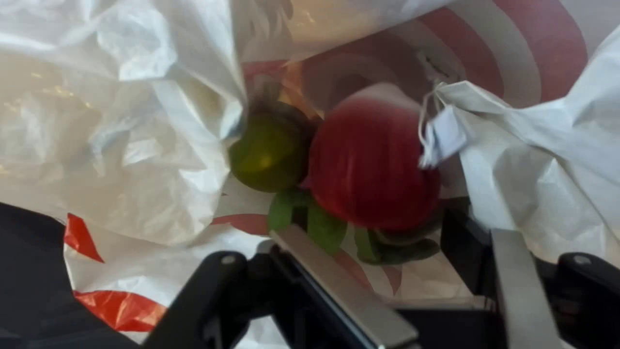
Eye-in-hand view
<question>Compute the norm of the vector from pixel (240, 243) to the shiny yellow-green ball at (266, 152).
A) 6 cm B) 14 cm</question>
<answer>A</answer>
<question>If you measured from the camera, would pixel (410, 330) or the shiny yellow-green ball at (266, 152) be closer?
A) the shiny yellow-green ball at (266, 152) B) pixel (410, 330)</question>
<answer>B</answer>
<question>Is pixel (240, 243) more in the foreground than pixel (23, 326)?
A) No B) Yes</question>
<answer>B</answer>
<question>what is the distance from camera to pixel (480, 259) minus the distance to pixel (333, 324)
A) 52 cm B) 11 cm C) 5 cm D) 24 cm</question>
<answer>C</answer>
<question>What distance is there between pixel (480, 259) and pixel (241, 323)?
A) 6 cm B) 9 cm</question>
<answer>B</answer>
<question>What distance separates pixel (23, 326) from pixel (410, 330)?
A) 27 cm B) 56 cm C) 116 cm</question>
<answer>C</answer>
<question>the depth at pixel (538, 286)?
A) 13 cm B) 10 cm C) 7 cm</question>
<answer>B</answer>
